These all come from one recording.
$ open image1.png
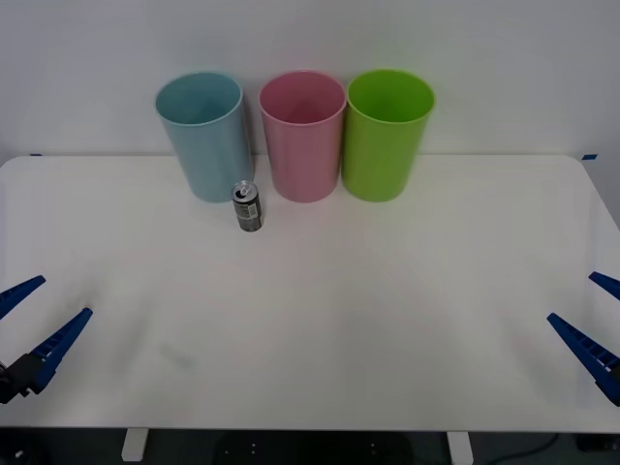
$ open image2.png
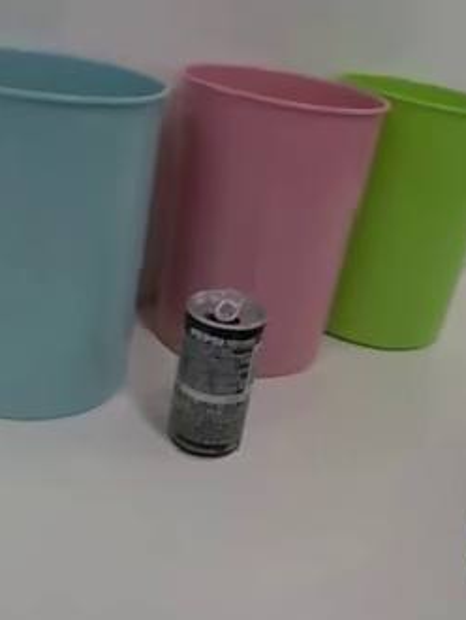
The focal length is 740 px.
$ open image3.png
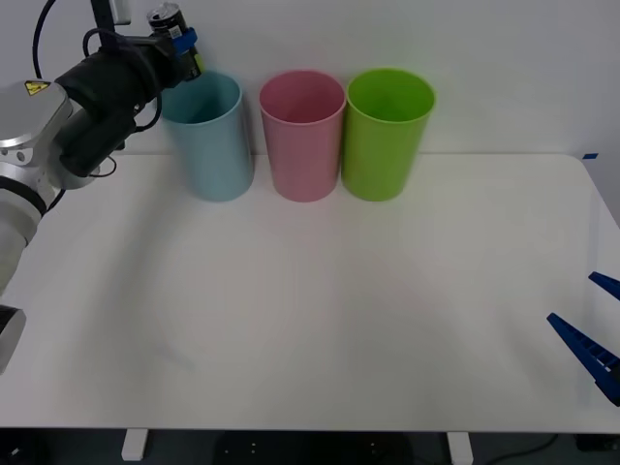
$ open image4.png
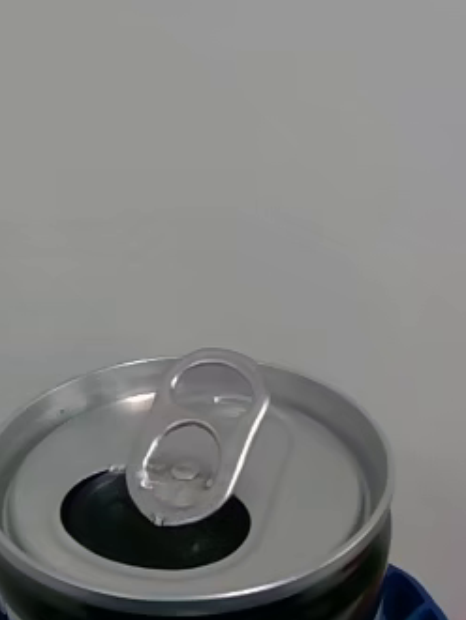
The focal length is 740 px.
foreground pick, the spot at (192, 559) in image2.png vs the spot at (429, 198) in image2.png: the spot at (192, 559) in image2.png
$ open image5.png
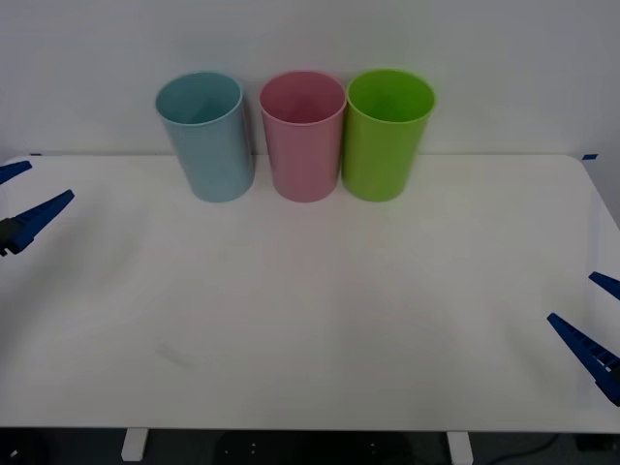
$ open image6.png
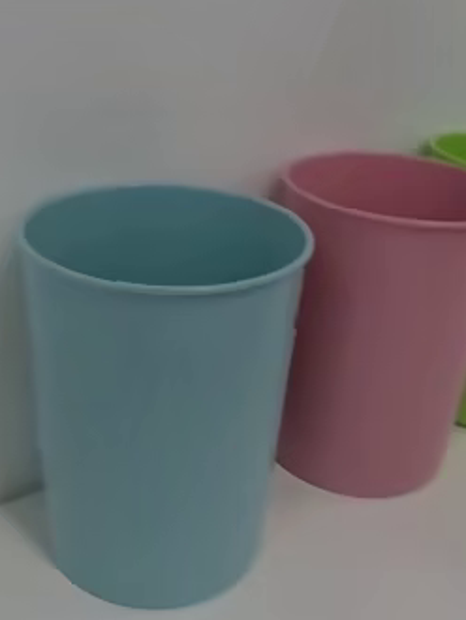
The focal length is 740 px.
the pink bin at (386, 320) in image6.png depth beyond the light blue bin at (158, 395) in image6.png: 0.114 meters
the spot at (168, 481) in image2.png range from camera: 0.463 meters
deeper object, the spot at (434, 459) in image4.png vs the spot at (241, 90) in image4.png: the spot at (434, 459) in image4.png
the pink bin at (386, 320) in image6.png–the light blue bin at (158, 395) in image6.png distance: 0.183 meters
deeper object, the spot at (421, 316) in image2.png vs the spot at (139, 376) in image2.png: the spot at (421, 316) in image2.png
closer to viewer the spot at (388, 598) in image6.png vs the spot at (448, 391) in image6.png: the spot at (388, 598) in image6.png
